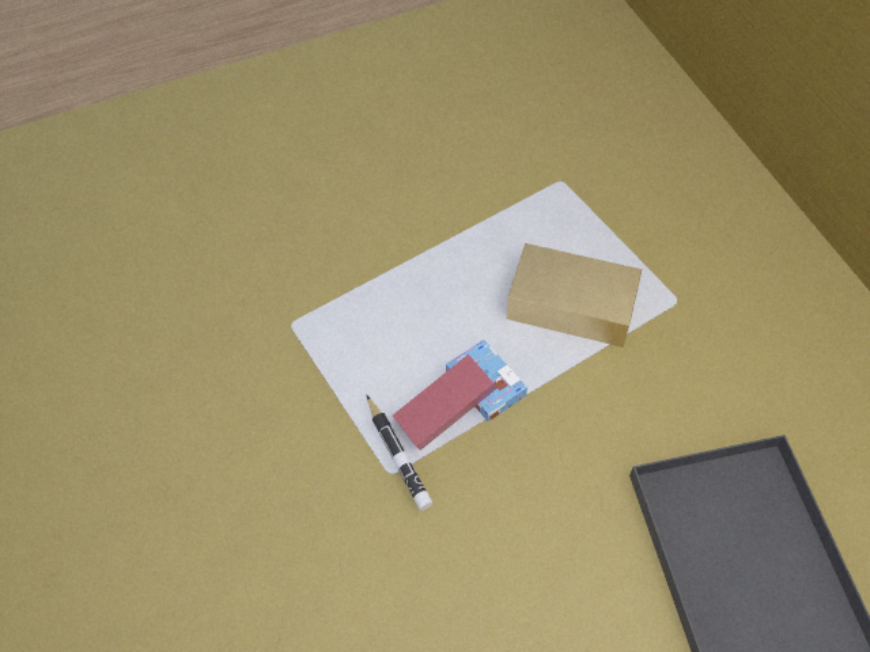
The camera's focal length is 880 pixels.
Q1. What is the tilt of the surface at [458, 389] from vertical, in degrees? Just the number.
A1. 76

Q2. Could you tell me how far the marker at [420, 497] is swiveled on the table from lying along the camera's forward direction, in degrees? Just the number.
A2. 25

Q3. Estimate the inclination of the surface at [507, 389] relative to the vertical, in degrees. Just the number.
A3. 89

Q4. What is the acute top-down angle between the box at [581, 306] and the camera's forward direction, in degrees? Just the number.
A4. 70

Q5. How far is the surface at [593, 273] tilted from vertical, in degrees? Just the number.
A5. 90

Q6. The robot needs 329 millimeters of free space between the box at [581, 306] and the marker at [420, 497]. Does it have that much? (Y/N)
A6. N

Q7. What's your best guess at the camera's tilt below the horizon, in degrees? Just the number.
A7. 58

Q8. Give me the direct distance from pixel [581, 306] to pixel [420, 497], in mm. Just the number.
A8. 278

